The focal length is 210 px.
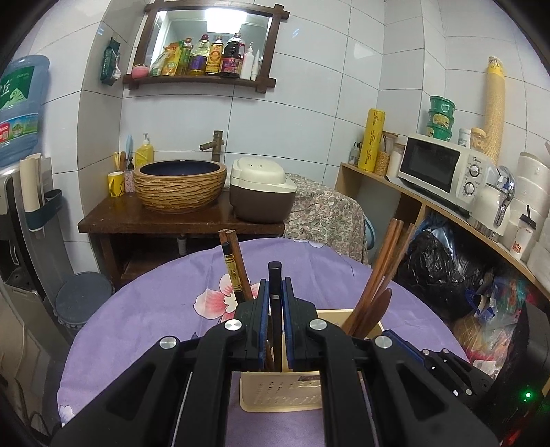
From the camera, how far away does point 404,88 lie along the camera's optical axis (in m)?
0.834

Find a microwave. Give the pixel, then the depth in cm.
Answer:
(443, 169), 64.4 cm

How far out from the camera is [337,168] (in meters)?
1.236

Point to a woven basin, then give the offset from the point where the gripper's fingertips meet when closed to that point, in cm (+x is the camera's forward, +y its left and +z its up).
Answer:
(179, 184), offset (48.3, 30.7, 18.4)

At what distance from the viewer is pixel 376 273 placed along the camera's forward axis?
0.640 ft

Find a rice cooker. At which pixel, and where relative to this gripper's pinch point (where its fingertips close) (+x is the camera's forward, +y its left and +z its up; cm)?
(261, 189), offset (50.8, 4.2, 16.2)

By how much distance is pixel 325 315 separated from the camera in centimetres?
20.1

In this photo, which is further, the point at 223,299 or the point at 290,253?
the point at 290,253

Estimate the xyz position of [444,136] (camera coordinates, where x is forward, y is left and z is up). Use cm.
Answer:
(67.3, -79.0, 44.3)

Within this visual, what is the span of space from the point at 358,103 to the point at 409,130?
1.211ft

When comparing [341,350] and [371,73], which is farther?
[371,73]

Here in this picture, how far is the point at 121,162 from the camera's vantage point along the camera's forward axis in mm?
792

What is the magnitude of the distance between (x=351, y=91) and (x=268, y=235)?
101.4 centimetres

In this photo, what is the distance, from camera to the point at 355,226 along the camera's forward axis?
867 mm

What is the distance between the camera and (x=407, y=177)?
851 mm

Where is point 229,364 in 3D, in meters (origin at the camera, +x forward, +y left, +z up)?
(0.062, 0.016, -0.047)

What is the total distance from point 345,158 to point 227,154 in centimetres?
71.6

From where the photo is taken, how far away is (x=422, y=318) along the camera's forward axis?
1.243 feet

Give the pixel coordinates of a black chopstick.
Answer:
(274, 272)

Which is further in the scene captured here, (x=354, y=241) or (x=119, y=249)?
(x=354, y=241)

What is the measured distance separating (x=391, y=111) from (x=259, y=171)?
0.983 metres

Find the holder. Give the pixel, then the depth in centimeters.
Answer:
(275, 395), 16.5 centimeters
